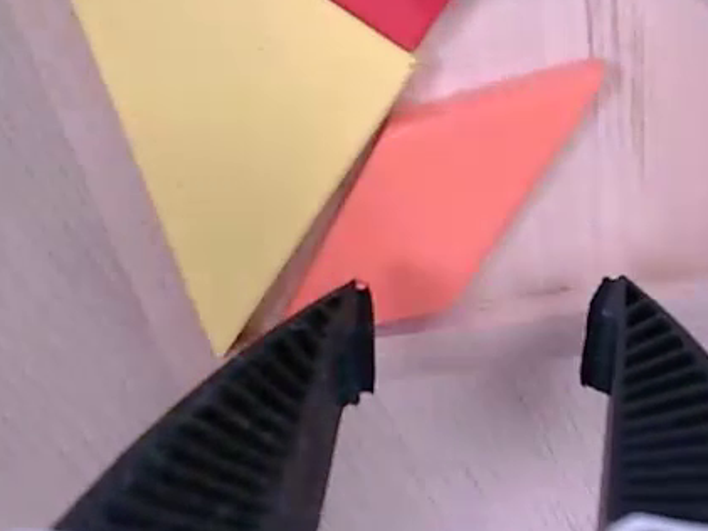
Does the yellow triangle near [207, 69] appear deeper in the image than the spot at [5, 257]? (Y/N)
N

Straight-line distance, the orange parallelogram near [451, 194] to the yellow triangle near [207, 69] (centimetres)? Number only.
4.4

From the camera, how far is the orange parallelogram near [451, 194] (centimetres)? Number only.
12.6

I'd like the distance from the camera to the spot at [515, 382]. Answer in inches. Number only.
6.0

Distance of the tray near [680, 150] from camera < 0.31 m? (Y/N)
Y

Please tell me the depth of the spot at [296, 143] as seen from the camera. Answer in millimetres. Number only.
123

